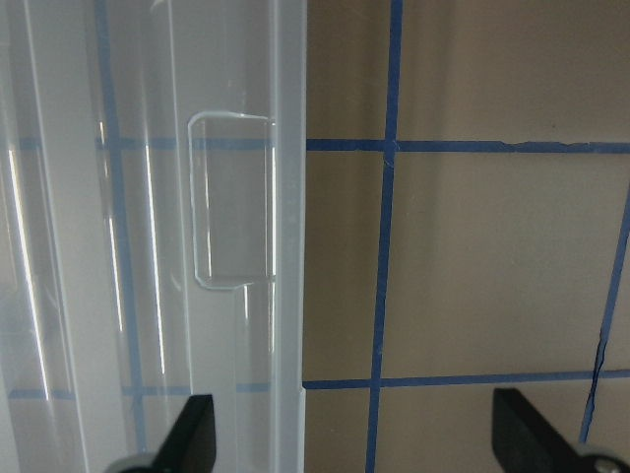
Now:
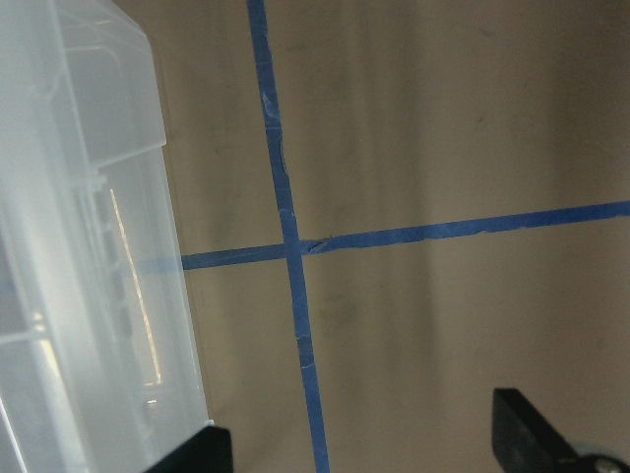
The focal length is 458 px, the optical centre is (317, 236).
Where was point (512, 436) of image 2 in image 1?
on the gripper
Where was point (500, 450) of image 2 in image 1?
on the gripper
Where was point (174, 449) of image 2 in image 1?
on the gripper
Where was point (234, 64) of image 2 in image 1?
out of view
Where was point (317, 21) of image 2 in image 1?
out of view
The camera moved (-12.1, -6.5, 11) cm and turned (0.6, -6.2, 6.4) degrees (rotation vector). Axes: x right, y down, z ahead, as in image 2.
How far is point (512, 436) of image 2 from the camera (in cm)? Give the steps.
Match in image 1: it moves with the camera, so can't triangulate
Depth by eye: about 13.0 cm
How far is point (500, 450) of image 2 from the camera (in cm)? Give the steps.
Match in image 1: it moves with the camera, so can't triangulate
Depth by eye: about 14.0 cm
